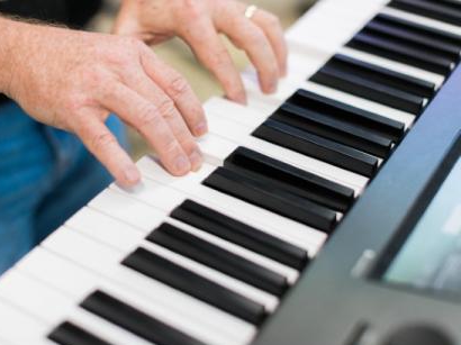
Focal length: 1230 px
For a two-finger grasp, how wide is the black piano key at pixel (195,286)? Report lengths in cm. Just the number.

1.1

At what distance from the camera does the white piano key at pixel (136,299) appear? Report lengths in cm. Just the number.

65.8

